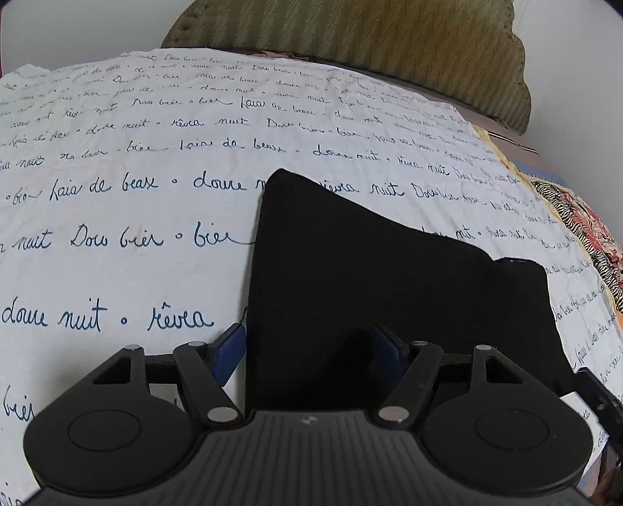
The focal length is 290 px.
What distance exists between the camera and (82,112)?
287 millimetres

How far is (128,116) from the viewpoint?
295 mm

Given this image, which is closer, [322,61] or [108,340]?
[108,340]

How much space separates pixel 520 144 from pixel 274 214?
152.8 cm

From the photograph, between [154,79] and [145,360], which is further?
[154,79]

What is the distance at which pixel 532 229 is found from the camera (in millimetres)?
401

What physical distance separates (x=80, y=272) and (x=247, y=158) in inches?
7.62

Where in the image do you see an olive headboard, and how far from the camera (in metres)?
[350,46], 0.888 metres

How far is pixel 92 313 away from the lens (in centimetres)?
14.5

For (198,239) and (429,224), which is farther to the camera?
(429,224)

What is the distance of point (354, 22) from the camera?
804 mm

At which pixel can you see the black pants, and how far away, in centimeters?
(370, 272), 17.7 centimeters

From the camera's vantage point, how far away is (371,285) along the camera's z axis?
17.1cm

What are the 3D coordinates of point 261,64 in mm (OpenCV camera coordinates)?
(-101, -411, 509)

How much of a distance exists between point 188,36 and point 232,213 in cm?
91.2

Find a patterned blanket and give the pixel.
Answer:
[576,222]

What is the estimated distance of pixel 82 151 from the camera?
238 mm

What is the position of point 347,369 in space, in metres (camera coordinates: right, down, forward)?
(0.020, 0.056, 0.139)

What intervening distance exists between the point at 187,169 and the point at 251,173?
62 mm

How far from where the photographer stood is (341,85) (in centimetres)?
53.0

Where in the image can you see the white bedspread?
[155,217]
